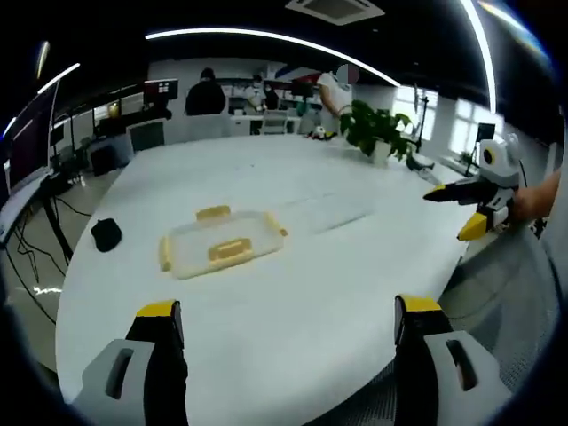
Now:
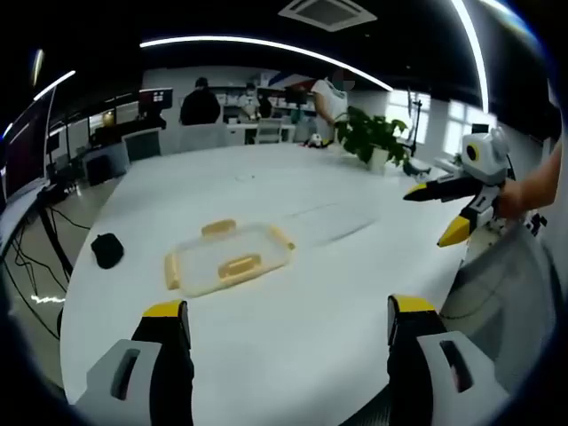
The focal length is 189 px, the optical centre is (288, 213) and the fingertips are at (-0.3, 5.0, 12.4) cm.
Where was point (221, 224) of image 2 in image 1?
[215, 210]
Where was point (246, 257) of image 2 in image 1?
[235, 241]
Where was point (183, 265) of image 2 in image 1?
[176, 248]
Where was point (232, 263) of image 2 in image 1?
[221, 246]
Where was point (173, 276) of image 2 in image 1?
[165, 258]
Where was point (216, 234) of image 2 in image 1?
[211, 219]
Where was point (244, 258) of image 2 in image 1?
[234, 242]
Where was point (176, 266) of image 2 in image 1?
[168, 249]
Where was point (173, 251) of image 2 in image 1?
[167, 235]
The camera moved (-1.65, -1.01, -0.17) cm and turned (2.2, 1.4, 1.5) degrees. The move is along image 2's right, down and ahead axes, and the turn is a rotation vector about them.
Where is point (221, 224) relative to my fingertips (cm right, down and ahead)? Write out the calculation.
In image 1: (215, 210)
Lens distortion: too large to triangulate
Depth by eye ~ 29.2 cm
Right of the camera ~ -10.8 cm
Down from the camera ~ 1.8 cm
From the fingertips = (right, down, depth) - fingertips = (-10.8, 1.8, 29.2) - (-0.3, 5.0, 12.4) = (-10.5, -3.2, 16.8) cm
Between the fingers? no
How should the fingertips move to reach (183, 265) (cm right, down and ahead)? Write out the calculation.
In image 1: (176, 248)
Lens distortion: too large to triangulate
Depth by eye ~ 24.4 cm
Right of the camera ~ -15.6 cm
Down from the camera ~ 7.8 cm
From the fingertips = (right, down, depth) - fingertips = (-15.6, 7.8, 24.4) - (-0.3, 5.0, 12.4) = (-15.3, 2.8, 12.0) cm
Between the fingers? no
